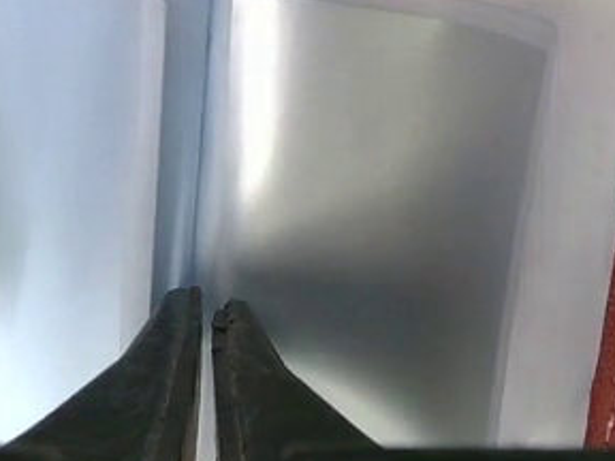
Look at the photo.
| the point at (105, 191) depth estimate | 145 millimeters. |
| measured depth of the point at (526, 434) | 138 millimeters. |
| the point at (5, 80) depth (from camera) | 145 millimeters. |
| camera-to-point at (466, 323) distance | 136 millimeters. |
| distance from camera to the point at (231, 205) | 142 millimeters. |
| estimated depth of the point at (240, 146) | 139 millimeters. |
